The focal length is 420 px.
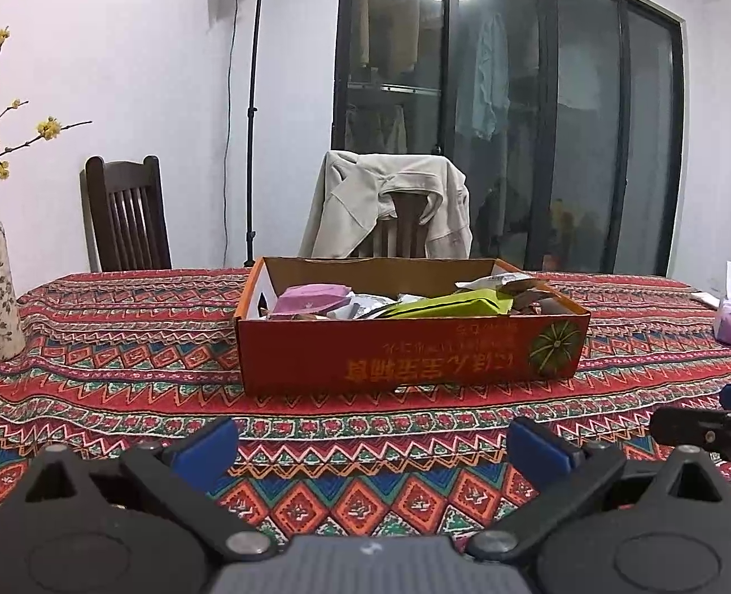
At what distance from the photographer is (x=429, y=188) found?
136.4 cm

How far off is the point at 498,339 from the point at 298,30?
188.5 centimetres

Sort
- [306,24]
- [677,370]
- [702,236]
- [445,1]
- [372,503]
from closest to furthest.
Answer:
[372,503]
[677,370]
[306,24]
[445,1]
[702,236]

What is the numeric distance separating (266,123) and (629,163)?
2172 millimetres

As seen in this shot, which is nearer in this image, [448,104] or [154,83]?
[154,83]

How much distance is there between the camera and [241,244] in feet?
6.102

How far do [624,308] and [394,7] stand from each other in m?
2.020

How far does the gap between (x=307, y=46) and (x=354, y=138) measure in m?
0.564

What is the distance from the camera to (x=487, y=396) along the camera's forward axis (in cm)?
35.6

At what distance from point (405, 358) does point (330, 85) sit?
1833 millimetres

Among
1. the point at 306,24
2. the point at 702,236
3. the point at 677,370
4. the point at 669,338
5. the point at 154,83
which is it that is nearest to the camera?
the point at 677,370

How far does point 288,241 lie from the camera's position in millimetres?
1925

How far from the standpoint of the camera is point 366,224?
136.7 centimetres

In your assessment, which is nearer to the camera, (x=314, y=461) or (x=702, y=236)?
(x=314, y=461)

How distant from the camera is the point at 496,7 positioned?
6.185ft

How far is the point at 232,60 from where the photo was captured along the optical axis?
1.583 meters

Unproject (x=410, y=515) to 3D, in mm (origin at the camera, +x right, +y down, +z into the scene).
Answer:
(26, 128, 223)

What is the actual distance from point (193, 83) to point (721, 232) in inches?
127.81

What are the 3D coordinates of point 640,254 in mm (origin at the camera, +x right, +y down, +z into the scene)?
(1890, -316, 2455)

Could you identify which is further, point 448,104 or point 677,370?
point 448,104

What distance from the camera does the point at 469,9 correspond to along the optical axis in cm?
189.1

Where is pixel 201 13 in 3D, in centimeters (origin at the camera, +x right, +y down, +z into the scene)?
(-66.4, -115.2, 132.8)

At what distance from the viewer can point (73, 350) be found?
0.390 meters
